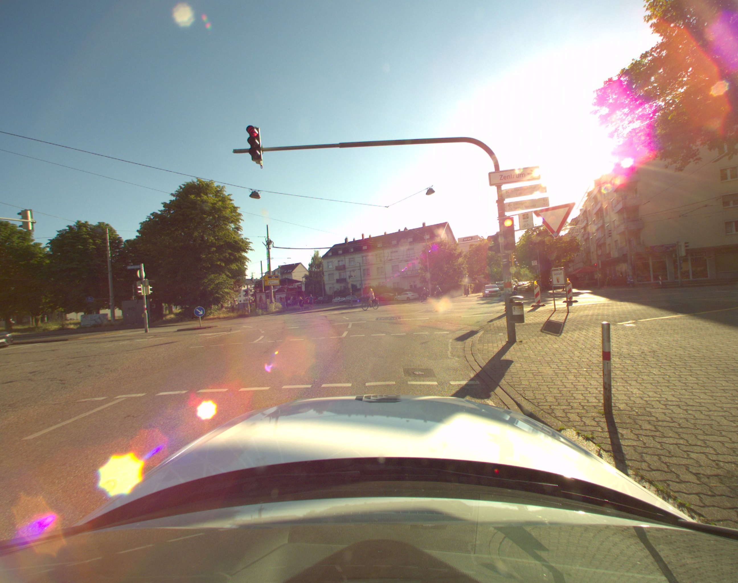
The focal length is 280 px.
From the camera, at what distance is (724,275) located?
28767 millimetres

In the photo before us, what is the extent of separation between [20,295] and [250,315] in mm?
30159

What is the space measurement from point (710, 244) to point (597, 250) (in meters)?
21.0

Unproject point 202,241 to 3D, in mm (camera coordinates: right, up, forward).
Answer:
(-19086, 5255, 30626)

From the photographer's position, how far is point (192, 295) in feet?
98.3

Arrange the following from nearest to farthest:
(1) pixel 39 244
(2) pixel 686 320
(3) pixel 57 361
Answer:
(2) pixel 686 320 → (3) pixel 57 361 → (1) pixel 39 244

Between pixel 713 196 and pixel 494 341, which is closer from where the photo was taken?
pixel 494 341

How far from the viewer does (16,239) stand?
112 ft

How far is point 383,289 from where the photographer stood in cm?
5400

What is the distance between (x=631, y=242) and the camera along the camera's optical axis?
99.6 feet

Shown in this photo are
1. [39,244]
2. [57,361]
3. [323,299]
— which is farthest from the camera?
[323,299]

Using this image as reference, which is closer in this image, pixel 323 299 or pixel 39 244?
pixel 39 244

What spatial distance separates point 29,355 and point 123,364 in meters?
8.00

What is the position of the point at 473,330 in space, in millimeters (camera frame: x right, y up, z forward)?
(3380, -1360, 9406)

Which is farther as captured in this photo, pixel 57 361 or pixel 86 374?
pixel 57 361

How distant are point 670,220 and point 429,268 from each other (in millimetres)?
29784

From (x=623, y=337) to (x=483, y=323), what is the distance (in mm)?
4815

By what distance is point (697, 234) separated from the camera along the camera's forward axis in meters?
29.5

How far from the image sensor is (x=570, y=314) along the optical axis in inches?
405

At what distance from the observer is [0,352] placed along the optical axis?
44.3 ft

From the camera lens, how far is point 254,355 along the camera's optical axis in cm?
733

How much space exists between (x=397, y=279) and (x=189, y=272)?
48.3m

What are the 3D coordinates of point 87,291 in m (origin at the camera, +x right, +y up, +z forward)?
(-37.35, -0.15, 36.00)
